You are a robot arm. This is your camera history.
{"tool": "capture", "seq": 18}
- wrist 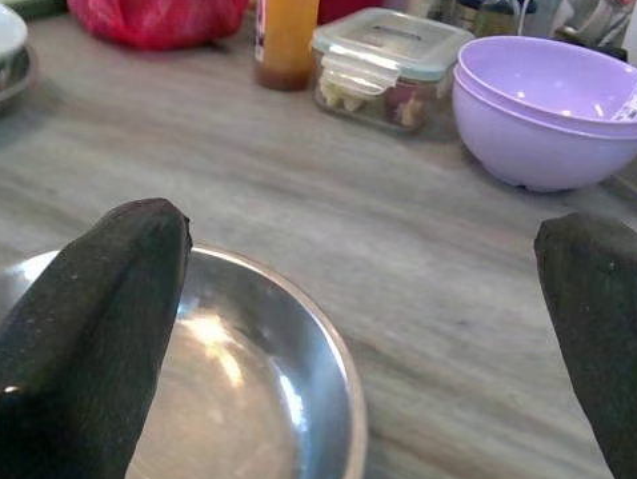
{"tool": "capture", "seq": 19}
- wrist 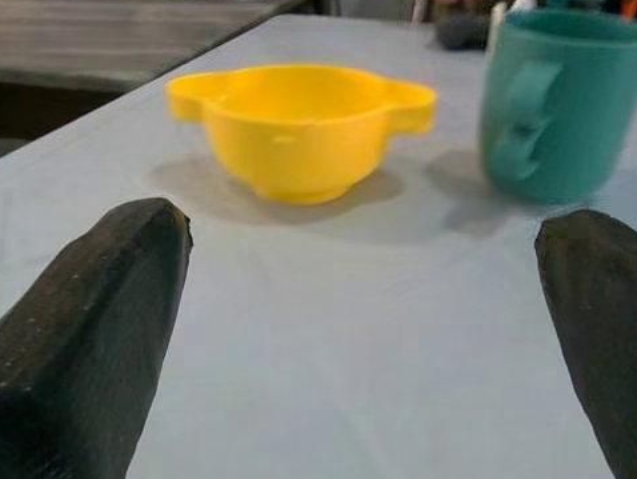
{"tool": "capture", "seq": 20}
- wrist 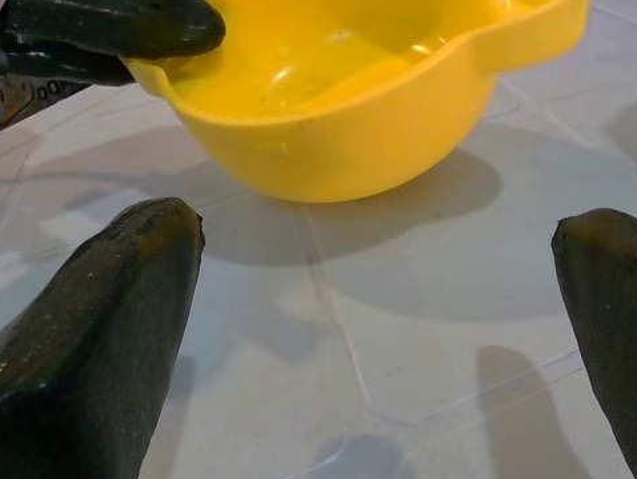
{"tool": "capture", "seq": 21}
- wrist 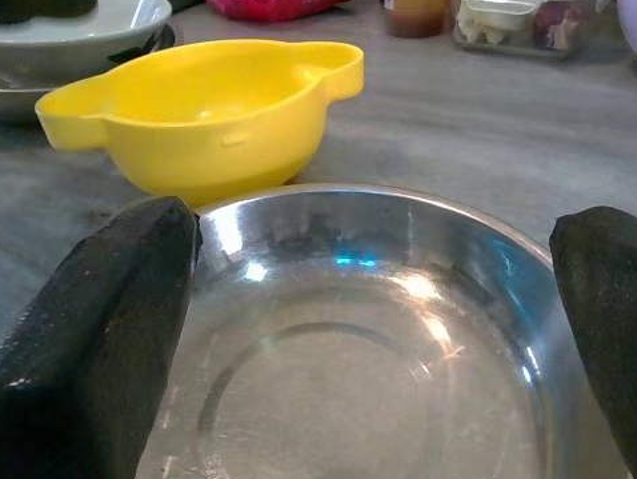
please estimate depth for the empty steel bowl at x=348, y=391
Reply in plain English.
The camera's distance to the empty steel bowl at x=348, y=391 comes out to 17.2cm.
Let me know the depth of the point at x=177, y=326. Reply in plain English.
Seen from the camera, the point at x=177, y=326 lies at a depth of 8.8cm.
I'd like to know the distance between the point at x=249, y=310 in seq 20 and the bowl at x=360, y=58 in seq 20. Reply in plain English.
The Euclidean distance from the point at x=249, y=310 in seq 20 to the bowl at x=360, y=58 in seq 20 measures 11.7cm.
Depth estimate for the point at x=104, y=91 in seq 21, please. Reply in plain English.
The point at x=104, y=91 in seq 21 sits 25.6cm from the camera.
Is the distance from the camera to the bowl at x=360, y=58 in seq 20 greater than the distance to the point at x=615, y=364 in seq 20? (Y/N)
Y.
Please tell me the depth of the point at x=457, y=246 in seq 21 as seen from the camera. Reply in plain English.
The point at x=457, y=246 in seq 21 lies at roughly 18.8cm from the camera.
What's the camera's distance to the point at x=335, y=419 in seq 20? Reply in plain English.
The point at x=335, y=419 in seq 20 has a depth from the camera of 12.8cm.
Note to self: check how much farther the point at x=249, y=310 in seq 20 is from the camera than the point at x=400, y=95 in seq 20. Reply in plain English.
From the viewpoint, the point at x=249, y=310 in seq 20 is farther than the point at x=400, y=95 in seq 20 by approximately 2.5cm.
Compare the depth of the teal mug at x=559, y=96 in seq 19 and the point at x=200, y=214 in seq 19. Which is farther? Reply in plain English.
Between the teal mug at x=559, y=96 in seq 19 and the point at x=200, y=214 in seq 19, the object deeper in the scene is the point at x=200, y=214 in seq 19.
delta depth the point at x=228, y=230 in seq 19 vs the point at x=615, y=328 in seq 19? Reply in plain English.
Along the optical axis, the point at x=228, y=230 in seq 19 is offset behind the point at x=615, y=328 in seq 19 by 21.3cm.
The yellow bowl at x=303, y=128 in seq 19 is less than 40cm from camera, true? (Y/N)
Y.
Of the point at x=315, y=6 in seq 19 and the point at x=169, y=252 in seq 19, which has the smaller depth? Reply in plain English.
Of the point at x=315, y=6 in seq 19 and the point at x=169, y=252 in seq 19, the shallower in depth is the point at x=169, y=252 in seq 19.
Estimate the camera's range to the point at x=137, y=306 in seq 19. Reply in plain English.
The point at x=137, y=306 in seq 19 lies at roughly 7.6cm from the camera.
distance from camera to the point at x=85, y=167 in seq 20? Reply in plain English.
The point at x=85, y=167 in seq 20 appears at a camera distance of 24.3cm.
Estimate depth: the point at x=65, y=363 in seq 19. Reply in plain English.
In camera coordinates, the point at x=65, y=363 in seq 19 has a depth of 6.0cm.
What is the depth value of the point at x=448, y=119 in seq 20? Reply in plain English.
Along the camera's viewing axis, the point at x=448, y=119 in seq 20 is 15.1cm out.
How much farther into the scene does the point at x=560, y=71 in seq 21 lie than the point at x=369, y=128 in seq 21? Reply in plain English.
From the viewpoint, the point at x=560, y=71 in seq 21 is farther than the point at x=369, y=128 in seq 21 by approximately 4.9cm.
